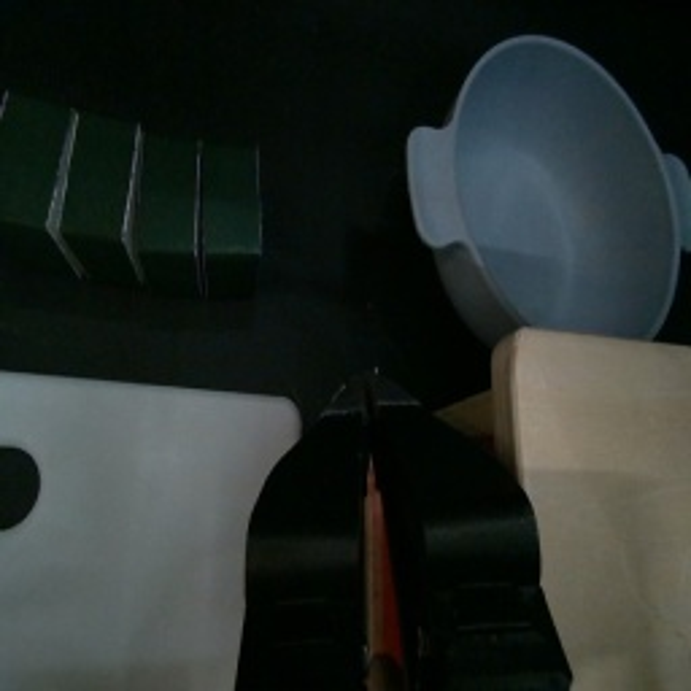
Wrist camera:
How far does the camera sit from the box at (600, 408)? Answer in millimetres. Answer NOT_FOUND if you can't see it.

118 millimetres.

